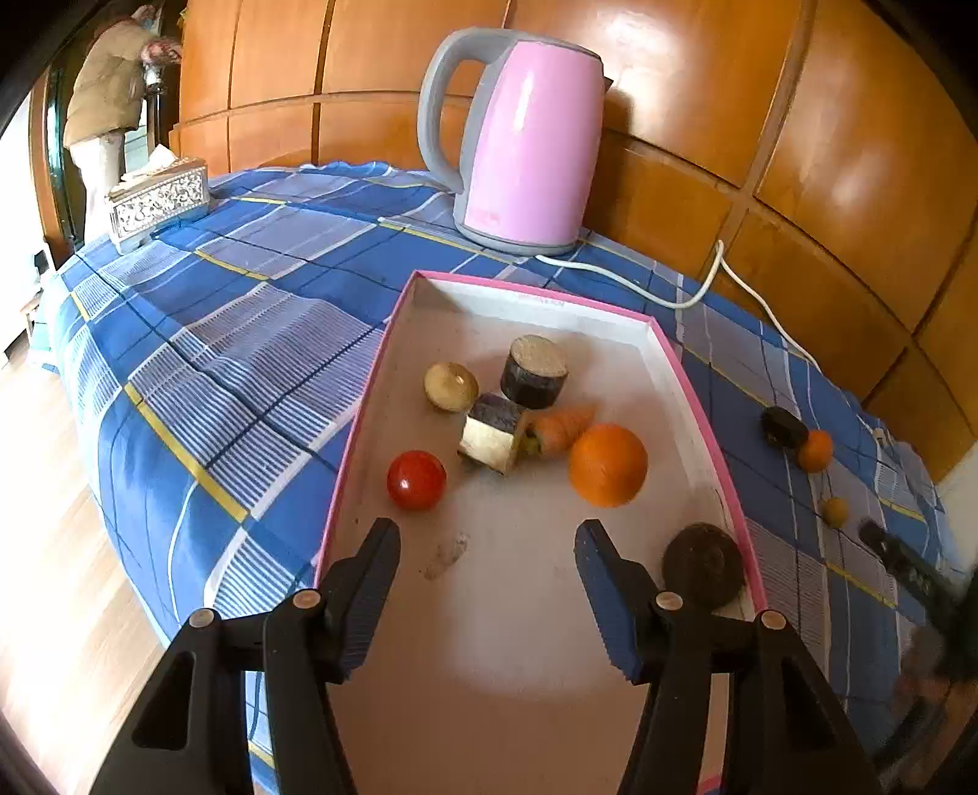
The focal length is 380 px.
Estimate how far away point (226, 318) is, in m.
0.23
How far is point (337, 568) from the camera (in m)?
0.08
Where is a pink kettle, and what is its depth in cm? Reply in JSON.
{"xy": [521, 183], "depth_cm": 30.6}
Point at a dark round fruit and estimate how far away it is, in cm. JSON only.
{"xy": [701, 561], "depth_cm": 14.1}
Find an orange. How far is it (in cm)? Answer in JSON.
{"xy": [609, 462], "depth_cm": 15.7}
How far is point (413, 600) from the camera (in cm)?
13.6
